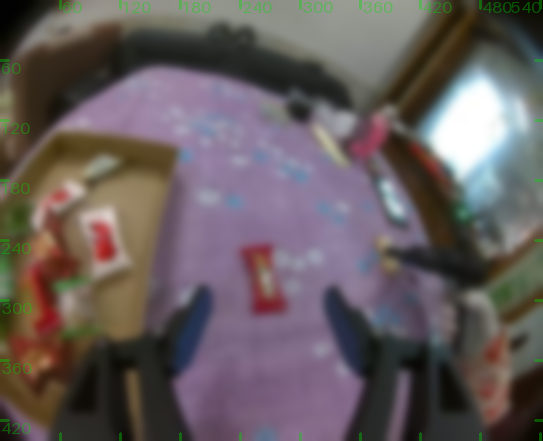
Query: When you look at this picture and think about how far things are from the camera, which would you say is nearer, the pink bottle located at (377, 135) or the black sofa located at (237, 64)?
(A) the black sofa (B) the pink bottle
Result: B
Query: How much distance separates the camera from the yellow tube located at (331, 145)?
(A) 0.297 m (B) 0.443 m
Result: B
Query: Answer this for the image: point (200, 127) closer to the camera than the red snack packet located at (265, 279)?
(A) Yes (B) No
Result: B
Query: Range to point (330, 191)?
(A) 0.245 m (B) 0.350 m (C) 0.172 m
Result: B
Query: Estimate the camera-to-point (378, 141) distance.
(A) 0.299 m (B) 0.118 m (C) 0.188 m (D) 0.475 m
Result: D
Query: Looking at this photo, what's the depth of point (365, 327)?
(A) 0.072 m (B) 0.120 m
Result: A
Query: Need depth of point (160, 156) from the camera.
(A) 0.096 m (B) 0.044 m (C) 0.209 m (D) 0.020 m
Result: C
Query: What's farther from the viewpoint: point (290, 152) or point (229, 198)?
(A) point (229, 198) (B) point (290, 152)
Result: B
